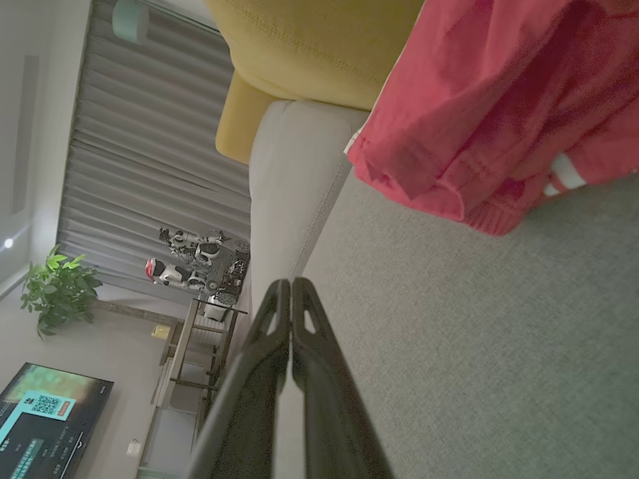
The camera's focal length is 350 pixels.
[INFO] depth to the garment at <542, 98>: 14.3 centimetres.
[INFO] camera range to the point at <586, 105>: 14.3 centimetres.
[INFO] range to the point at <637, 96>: 13.7 centimetres.
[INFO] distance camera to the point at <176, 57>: 333.8 centimetres.
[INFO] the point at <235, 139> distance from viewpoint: 290.7 centimetres.
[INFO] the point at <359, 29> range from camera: 51.4 centimetres.
